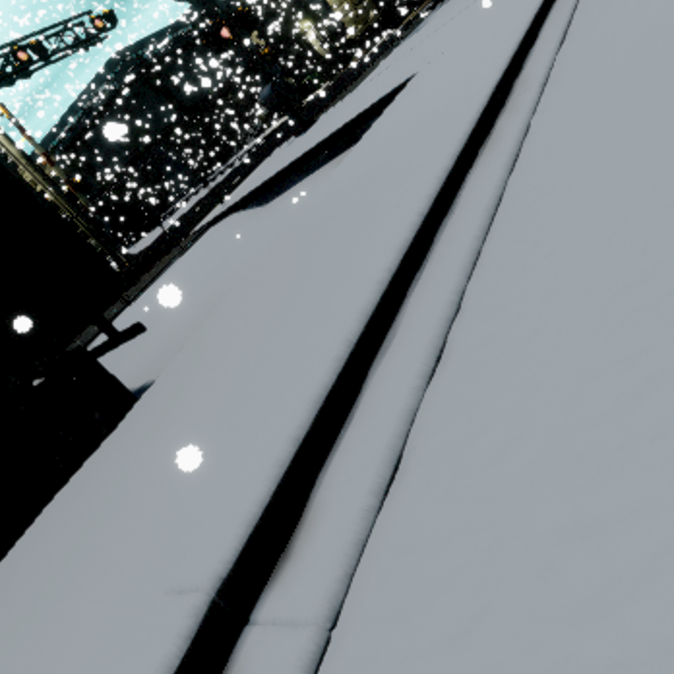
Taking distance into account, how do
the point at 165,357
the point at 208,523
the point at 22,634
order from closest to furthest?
the point at 208,523 → the point at 22,634 → the point at 165,357

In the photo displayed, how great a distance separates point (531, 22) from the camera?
7.02 metres

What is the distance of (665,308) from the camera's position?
2.19 m

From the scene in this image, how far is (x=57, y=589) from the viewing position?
344 centimetres

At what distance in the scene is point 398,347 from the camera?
3244 millimetres

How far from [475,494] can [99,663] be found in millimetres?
1566

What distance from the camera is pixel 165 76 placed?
46975 mm

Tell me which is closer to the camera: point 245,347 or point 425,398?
point 425,398

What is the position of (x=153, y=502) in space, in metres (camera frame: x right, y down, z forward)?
(-0.95, 0.85, 3.44)

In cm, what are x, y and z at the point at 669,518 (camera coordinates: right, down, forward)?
(87, 47, 162)

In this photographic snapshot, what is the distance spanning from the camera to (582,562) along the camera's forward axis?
5.63 feet

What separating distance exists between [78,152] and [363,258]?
180 feet

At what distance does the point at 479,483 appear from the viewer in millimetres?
2216

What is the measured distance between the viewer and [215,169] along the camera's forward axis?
4763 centimetres

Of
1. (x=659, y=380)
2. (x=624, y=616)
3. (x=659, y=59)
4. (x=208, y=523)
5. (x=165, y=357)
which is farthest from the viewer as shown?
(x=165, y=357)

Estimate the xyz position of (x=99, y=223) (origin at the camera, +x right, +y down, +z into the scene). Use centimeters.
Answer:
(-944, -465, 2528)

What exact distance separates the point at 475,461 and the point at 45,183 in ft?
78.5

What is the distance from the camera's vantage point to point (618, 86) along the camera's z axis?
417 centimetres

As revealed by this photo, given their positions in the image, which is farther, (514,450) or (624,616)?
(514,450)

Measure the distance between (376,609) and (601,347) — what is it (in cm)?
121

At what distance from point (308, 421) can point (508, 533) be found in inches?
45.6

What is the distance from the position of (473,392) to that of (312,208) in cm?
486

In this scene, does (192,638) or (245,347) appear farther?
(245,347)
